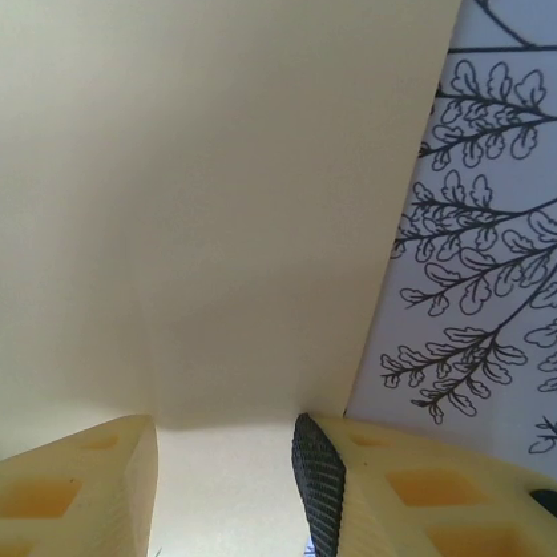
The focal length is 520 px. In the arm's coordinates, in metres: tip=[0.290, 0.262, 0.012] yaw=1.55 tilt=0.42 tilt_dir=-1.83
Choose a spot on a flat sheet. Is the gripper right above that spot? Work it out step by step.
Flat sheet: pixel (148, 185)
Where the gripper would land: (240, 428)
Error right in the image ≈ -0.016 m
Error up in the image ≈ 0.045 m
Image right, in the arm's axes = (cos(yaw), sin(yaw)) = (cos(1.55), sin(1.55)) = (0.021, 1.000)
Image up, in the arm's axes = (-sin(yaw), cos(yaw)) = (-1.000, 0.021)
Move = error right · image right + error up · image up = -0.016 · (0.021, 1.000) + 0.045 · (-1.000, 0.021) = (-0.045, -0.015) m
Goal = tip + move = (0.290, 0.262) + (-0.045, -0.015) = (0.245, 0.247) m
Length of the move = √((-0.045)² + (-0.015)²) = 0.047 m
Lined up (within 0.02 m)? 0.047 ≥ 0.02, so no
